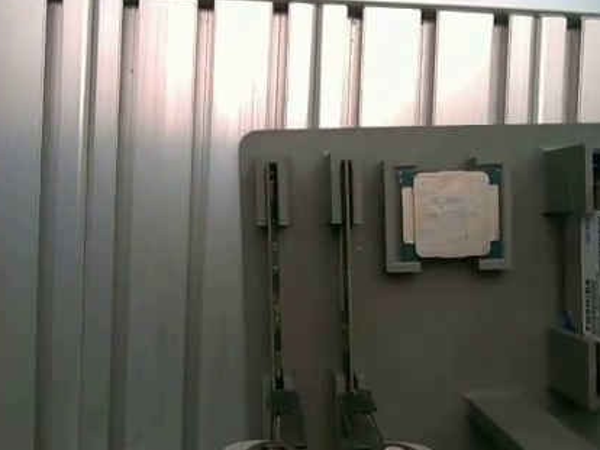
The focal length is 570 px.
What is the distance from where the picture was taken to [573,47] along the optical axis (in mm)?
316

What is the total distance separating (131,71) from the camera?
304 millimetres

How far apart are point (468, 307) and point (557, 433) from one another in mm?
74

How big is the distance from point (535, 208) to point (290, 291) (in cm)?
13.7

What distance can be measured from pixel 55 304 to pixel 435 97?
23.1cm

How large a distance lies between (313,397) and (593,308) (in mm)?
143

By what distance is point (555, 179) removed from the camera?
0.29 metres

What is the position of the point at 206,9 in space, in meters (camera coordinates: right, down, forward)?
(-0.051, -0.118, 0.310)

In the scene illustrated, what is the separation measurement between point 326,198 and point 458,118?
8.4 centimetres

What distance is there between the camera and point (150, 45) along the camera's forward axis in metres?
0.30

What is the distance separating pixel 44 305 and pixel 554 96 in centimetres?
29.7

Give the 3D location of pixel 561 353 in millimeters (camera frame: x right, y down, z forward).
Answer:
(133, 65, 293)

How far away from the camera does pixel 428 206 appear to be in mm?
288

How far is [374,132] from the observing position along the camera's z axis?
0.990ft

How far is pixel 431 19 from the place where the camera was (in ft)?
1.03

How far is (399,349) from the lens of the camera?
301mm

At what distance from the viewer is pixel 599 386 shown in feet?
0.89

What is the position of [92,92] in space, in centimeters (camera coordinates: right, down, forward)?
(-11.1, -7.1, 30.0)
